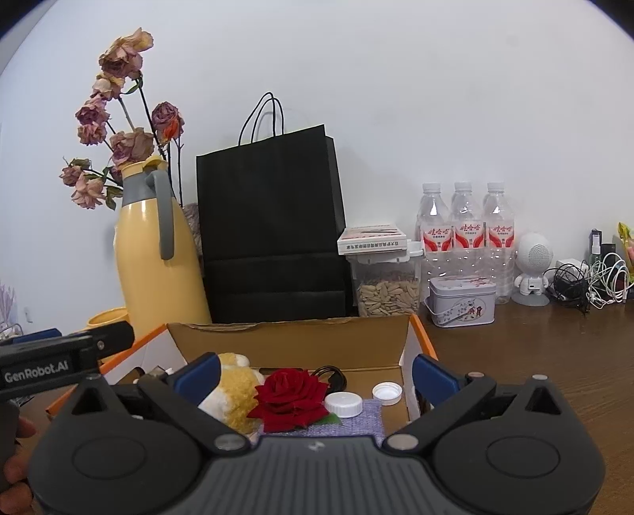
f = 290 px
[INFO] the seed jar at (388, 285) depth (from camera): 17 inches
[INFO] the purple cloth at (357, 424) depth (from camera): 8 inches
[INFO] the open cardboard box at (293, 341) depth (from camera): 14 inches
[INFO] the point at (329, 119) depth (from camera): 20 inches
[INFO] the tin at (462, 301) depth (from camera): 16 inches
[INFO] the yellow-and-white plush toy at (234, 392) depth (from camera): 9 inches
